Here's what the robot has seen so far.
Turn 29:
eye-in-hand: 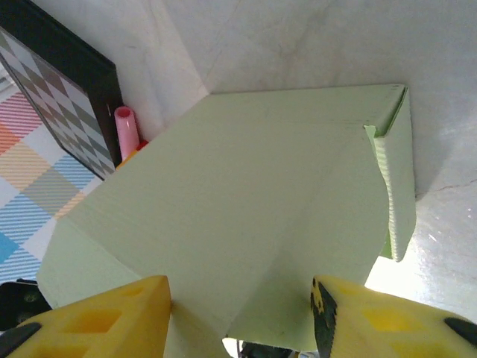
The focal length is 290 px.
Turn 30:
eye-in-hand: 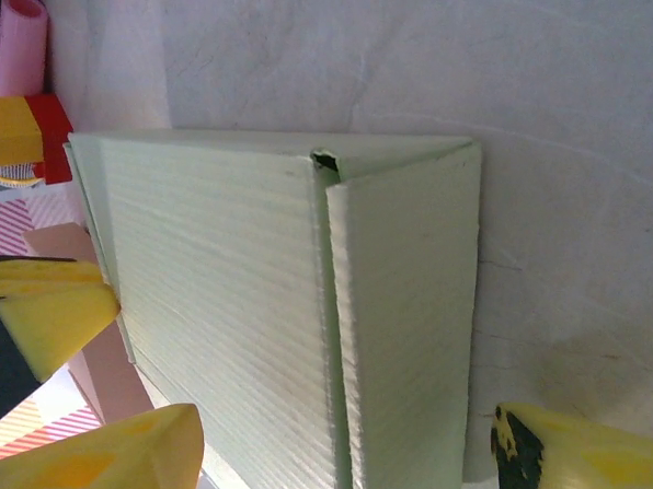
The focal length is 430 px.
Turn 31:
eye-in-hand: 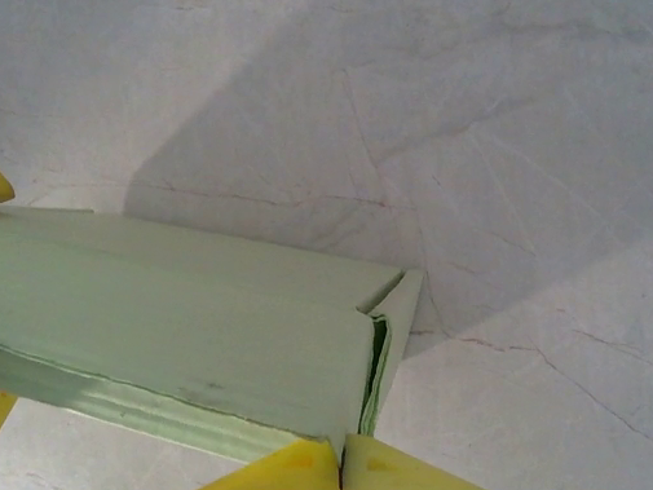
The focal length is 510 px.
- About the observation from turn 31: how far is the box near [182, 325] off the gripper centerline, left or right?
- 3.2cm to the left
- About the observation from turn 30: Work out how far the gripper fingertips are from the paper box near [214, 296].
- 4.5cm
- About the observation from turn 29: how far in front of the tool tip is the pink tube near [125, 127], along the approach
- 28.6cm
